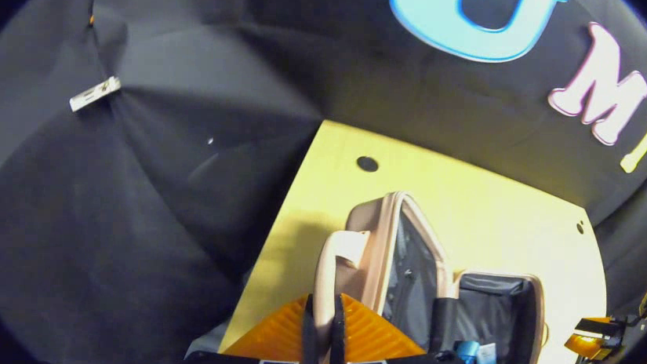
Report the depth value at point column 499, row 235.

0.488 meters.

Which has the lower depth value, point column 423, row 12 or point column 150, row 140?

Point column 423, row 12.

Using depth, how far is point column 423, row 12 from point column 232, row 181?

0.594 meters.

